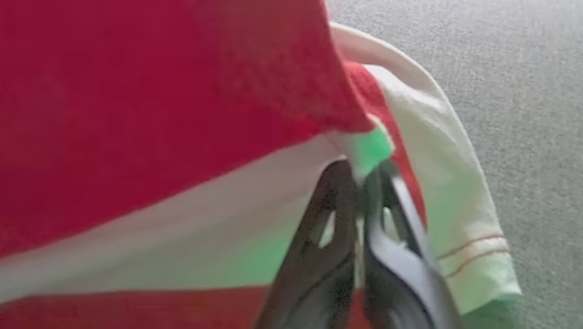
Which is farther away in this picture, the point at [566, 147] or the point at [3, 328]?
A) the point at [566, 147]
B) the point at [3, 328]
A) the point at [566, 147]

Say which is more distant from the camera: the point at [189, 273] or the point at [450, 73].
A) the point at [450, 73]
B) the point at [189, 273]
A) the point at [450, 73]

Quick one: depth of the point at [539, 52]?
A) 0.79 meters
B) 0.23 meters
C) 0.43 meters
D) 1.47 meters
B) 0.23 meters

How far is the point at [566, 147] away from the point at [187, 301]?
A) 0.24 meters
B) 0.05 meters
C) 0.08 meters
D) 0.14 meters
D) 0.14 meters

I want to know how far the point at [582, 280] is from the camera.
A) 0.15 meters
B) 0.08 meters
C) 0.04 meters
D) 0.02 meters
A) 0.15 meters

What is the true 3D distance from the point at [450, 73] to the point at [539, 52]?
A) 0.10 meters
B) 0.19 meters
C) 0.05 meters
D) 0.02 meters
C) 0.05 meters

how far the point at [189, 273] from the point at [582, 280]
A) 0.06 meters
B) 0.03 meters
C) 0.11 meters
C) 0.11 meters

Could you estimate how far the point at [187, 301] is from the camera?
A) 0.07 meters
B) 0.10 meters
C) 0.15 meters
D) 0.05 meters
C) 0.15 meters

